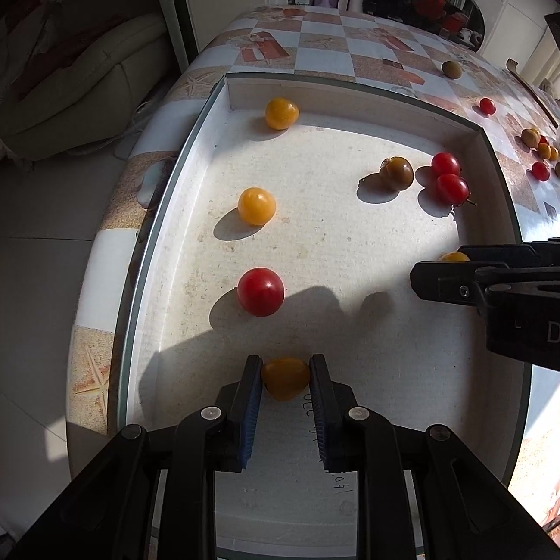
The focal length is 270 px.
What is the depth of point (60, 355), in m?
0.677
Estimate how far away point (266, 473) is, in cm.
11.6
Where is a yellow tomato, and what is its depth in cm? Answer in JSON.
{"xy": [285, 378], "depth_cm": 11.0}
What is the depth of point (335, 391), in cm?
9.5
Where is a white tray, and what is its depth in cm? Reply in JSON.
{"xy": [495, 172], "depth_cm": 13.4}
